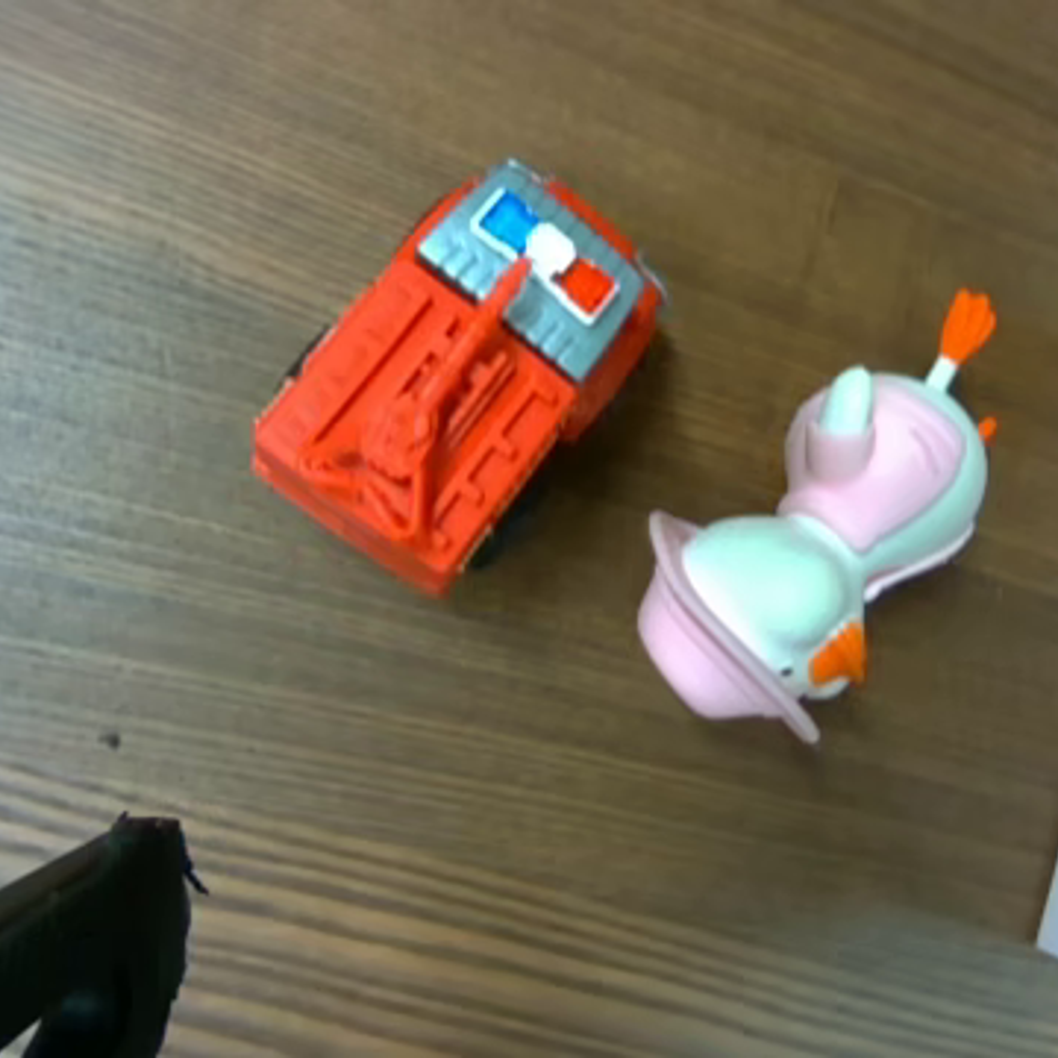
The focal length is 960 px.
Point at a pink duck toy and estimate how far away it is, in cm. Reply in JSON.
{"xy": [771, 577], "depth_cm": 22.0}
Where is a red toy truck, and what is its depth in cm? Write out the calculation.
Position in the image: (468, 365)
Endpoints: (367, 290), (548, 449)
Span in the image = sqrt((548 - 367)^2 + (449 - 290)^2) = 241 px
Actual span: about 4.5 cm
Depth = focal length * actual span / span in the image = 960 * 4.5 / 241 = 17.9 cm
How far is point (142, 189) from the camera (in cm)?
23.2
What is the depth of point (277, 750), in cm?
23.0
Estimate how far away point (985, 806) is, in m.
0.283
